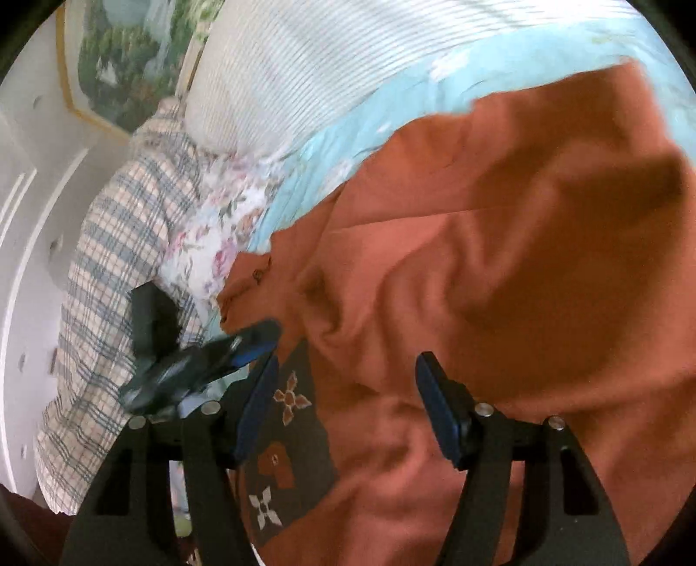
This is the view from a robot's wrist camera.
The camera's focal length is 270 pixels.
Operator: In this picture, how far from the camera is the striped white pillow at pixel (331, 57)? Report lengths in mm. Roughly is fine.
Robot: Close to 320 millimetres.
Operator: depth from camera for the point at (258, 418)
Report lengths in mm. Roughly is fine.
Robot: Around 85 millimetres.
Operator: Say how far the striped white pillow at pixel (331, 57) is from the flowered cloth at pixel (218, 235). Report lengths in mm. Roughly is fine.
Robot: About 469 millimetres.
